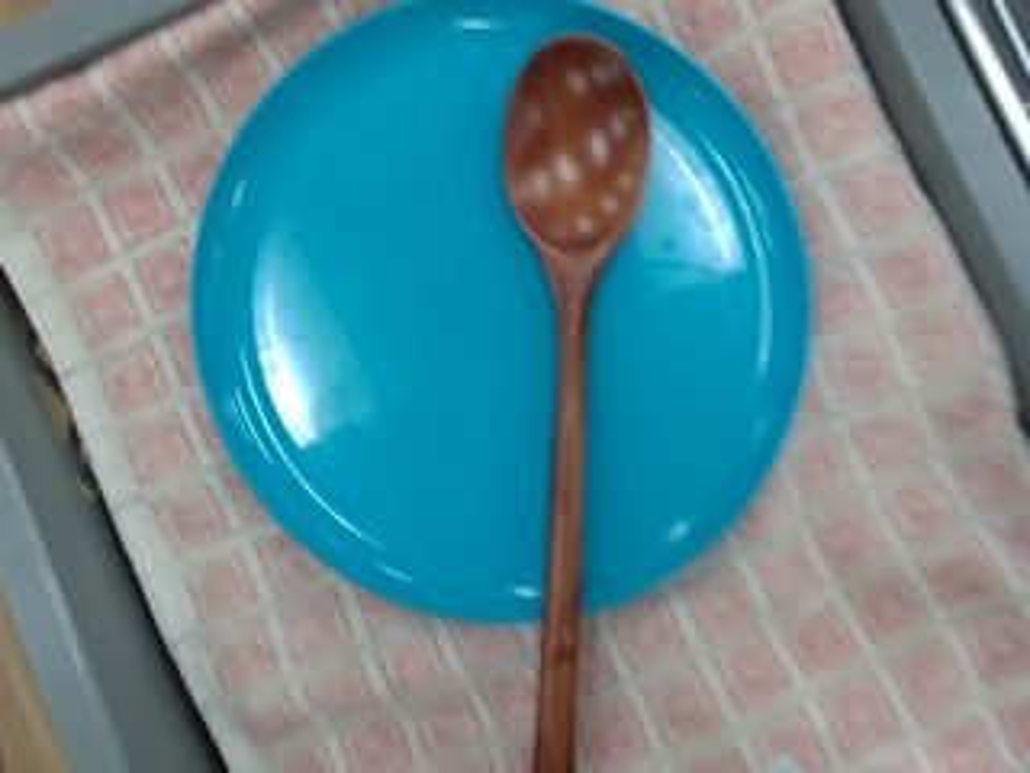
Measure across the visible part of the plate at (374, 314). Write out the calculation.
Physical size ≈ 17.7 cm
Edges: (194, 310), (809, 310)
Size in pixels = 809 − 194 = 615 px
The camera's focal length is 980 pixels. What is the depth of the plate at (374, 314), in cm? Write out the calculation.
Depth = focal length × physical size / size in pixels = 980 × 17.7 / 615 = 28.2 cm
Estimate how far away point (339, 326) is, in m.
0.289
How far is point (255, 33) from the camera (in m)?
0.286
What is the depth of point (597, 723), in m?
0.283
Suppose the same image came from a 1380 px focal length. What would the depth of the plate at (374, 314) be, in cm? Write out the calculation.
Depth = focal length × physical size / size in pixels = 1380 × 17.7 / 615 = 39.7 cm
